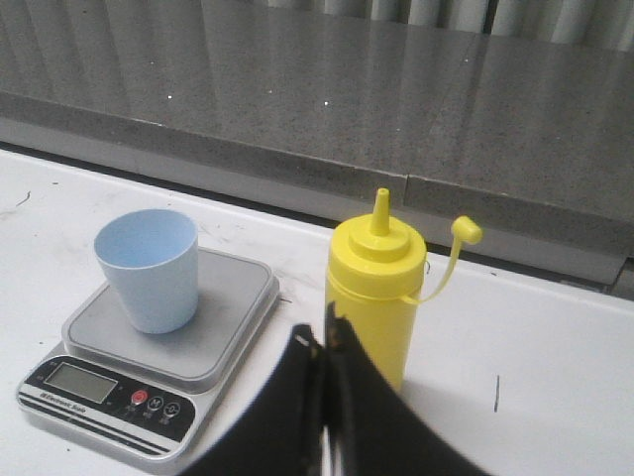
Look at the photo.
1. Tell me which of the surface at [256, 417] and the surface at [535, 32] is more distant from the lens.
the surface at [535, 32]
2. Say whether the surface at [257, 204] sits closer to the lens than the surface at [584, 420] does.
no
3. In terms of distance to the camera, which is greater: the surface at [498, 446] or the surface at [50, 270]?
the surface at [50, 270]
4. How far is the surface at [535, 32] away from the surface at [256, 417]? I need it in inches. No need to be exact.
roughly 43 inches
